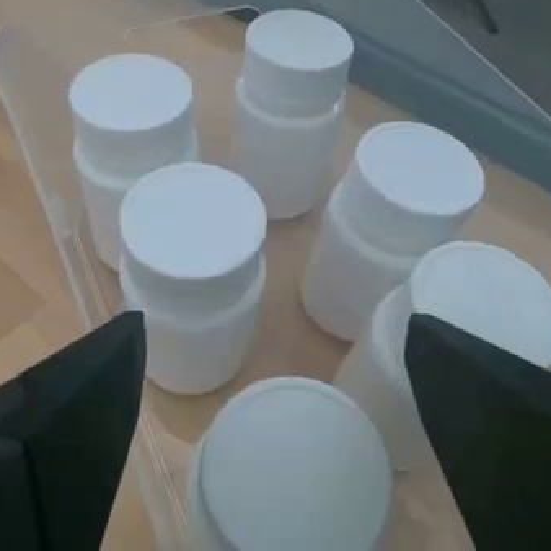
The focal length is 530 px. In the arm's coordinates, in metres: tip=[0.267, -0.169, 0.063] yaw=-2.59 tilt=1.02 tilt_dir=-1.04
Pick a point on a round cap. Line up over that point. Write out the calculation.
Round cap: at (476, 287)
Spot straight below the gripper: (249, 459)
Offset right in the picture ≈ 0.046 m
Offset up in the picture ≈ 0.015 m
Picture right, in the arm's axes = (cos(yaw), sin(yaw)) = (cos(-2.59), sin(-2.59)) = (-0.852, -0.524)
Picture up, in the arm's axes = (-sin(yaw), cos(yaw)) = (0.524, -0.852)
Move = offset right * picture right + offset up * picture up = 0.046 * (-0.852, -0.524) + 0.015 * (0.524, -0.852) = (-0.031, -0.037) m
New position = tip + move = (0.267, -0.169) + (-0.031, -0.037) = (0.236, -0.206) m
Length of the move = sqrt((-0.031)^2 + (-0.037)^2) = 0.048 m
Lined up before moving (within 0.02 m)? 0.048 >= 0.02, so no
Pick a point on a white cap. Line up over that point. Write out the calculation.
White cap: at (299, 43)
Spot straight below the gripper: (249, 459)
Offset right in the picture ≈ 0.012 m
Offset up in the picture ≈ 0.107 m
Picture right, in the arm's axes = (cos(yaw), sin(yaw)) = (cos(-2.59), sin(-2.59)) = (-0.852, -0.524)
Picture up, in the arm's axes = (-sin(yaw), cos(yaw)) = (0.524, -0.852)
Move = offset right * picture right + offset up * picture up = 0.012 * (-0.852, -0.524) + 0.107 * (0.524, -0.852) = (0.046, -0.097) m
New position = tip + move = (0.267, -0.169) + (0.046, -0.097) = (0.313, -0.266) m
Length of the move = sqrt(0.046^2 + (-0.097)^2) = 0.107 m
Lined up before moving (within 0.02 m)? 0.107 >= 0.02, so no
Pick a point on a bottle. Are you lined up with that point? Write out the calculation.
Bottle: at (290, 83)
Spot straight below the gripper: (249, 459)
Offset right in the picture ≈ 0.010 m
Offset up in the picture ≈ 0.095 m
Picture right, in the arm's axes = (cos(yaw), sin(yaw)) = (cos(-2.59), sin(-2.59)) = (-0.852, -0.524)
Picture up, in the arm's axes = (-sin(yaw), cos(yaw)) = (0.524, -0.852)
Move = offset right * picture right + offset up * picture up = 0.010 * (-0.852, -0.524) + 0.095 * (0.524, -0.852) = (0.041, -0.086) m
New position = tip + move = (0.267, -0.169) + (0.041, -0.086) = (0.308, -0.255) m
Length of the move = sqrt(0.041^2 + (-0.086)^2) = 0.095 m
Lined up (within 0.02 m)? 0.095 >= 0.02, so no
